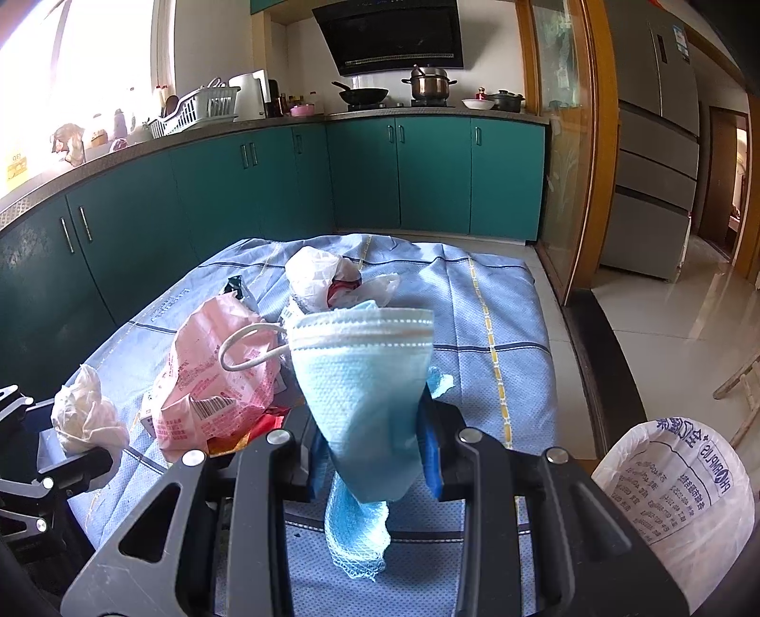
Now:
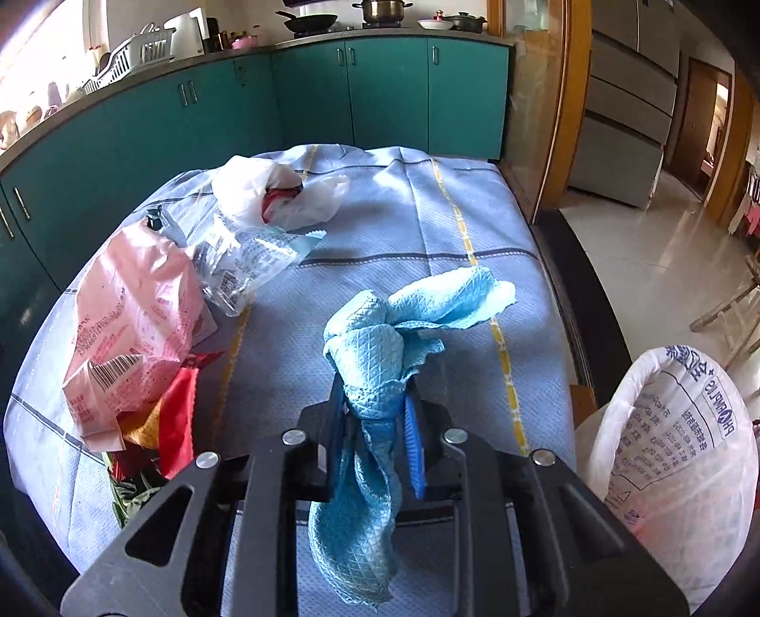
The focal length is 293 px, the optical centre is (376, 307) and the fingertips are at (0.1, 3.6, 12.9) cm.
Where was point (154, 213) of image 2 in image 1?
[235, 283]
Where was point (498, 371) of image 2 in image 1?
[501, 439]
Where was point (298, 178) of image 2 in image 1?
[357, 271]
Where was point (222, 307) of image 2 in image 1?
[292, 371]
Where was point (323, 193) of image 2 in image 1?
[377, 287]
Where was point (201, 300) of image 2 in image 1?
[279, 365]
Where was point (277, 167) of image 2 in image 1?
[341, 262]
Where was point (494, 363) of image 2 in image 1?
[499, 433]
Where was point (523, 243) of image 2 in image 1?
[537, 337]
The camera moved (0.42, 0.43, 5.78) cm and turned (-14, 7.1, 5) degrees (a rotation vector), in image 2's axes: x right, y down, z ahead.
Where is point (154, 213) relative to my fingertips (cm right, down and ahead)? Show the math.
Match in image 1: (235, 283)
Lens distortion: too large to triangulate
Depth: about 18.4 cm
Right of the camera: about -18.7 cm
Down from the camera: about -7.9 cm
From the fingertips = (right, down, depth) - fingertips = (-18.7, -7.9, 18.4) - (0.1, 3.6, 12.9) = (-18.8, -11.5, 5.5) cm
Between the fingers? no
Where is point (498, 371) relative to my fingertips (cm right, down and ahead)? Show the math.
Match in image 1: (501, 439)
Lens distortion: too large to triangulate
Depth: about 14.7 cm
Right of the camera: about 6.7 cm
Down from the camera: about 3.5 cm
From the fingertips = (right, down, depth) - fingertips = (6.7, 3.5, 14.7) - (0.1, 3.6, 12.9) = (6.6, -0.1, 1.8) cm
Between the fingers? no
